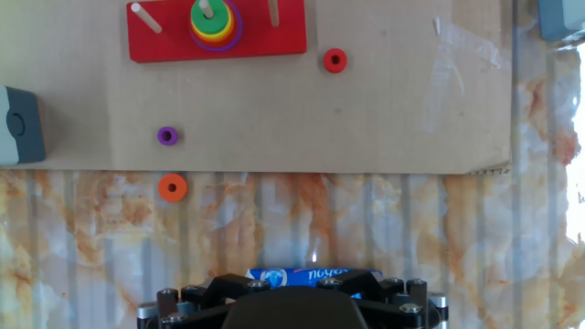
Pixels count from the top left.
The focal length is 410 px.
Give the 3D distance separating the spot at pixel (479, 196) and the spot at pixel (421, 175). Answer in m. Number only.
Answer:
0.067
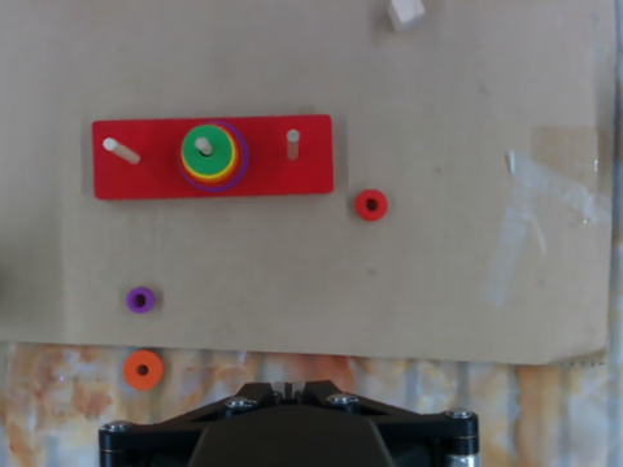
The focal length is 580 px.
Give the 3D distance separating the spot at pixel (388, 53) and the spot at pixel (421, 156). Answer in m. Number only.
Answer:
0.083
